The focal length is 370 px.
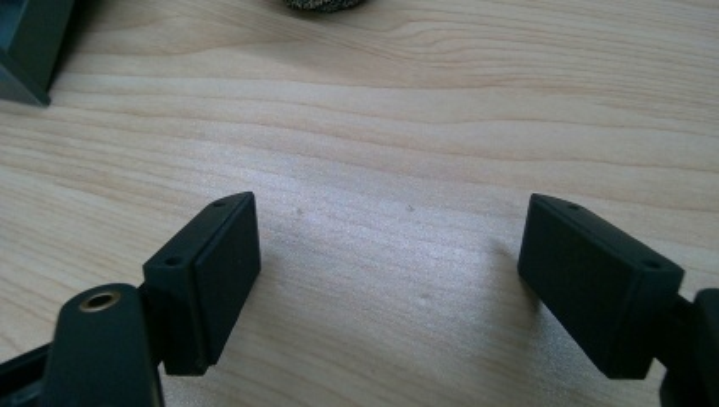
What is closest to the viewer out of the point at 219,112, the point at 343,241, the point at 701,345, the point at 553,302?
the point at 701,345

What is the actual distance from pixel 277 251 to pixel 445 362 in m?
0.053

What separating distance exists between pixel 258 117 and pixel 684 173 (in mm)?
142

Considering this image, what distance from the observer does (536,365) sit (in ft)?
0.300

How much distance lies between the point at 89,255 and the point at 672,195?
176 mm

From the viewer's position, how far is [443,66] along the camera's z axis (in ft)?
0.459

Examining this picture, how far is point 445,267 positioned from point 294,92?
0.081m

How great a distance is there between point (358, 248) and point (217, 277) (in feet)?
0.151

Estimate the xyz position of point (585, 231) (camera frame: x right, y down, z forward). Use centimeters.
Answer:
(4.3, 0.5, 7.0)

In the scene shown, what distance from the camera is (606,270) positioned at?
0.064m

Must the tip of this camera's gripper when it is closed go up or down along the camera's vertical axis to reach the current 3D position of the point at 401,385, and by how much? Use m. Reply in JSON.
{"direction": "down", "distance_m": 0.038}

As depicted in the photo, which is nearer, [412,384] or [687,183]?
[412,384]

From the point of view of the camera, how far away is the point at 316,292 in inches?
3.93

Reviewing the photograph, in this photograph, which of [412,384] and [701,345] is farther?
[412,384]

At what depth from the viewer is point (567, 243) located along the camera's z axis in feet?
0.243

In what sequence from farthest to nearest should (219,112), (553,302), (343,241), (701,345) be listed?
(219,112)
(343,241)
(553,302)
(701,345)

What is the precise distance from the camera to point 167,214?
0.364 ft

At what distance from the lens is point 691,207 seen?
0.112 m

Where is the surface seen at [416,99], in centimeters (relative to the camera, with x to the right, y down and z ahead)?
(2.1, -3.7, 13.2)

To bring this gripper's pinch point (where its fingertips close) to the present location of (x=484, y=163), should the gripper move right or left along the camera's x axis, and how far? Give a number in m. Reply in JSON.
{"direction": "right", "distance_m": 0.032}

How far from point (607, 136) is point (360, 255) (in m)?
0.095

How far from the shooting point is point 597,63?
5.57 inches

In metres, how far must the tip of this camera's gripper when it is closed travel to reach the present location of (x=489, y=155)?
0.042

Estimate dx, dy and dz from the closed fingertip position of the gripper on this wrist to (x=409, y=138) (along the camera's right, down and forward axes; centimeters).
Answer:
(0.8, -2.8, 1.2)

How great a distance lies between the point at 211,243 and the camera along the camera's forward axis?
2.65 inches

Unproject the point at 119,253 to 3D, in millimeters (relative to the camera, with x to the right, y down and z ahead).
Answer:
(-69, 14, 105)
